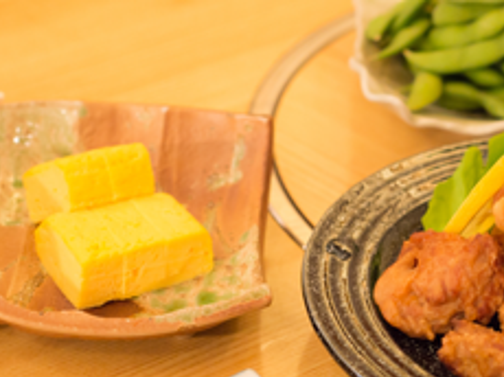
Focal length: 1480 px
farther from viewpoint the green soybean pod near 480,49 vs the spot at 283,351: the green soybean pod near 480,49
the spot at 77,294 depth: 576 millimetres
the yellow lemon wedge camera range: 597 millimetres
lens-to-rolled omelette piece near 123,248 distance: 578 millimetres
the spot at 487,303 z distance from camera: 568 millimetres
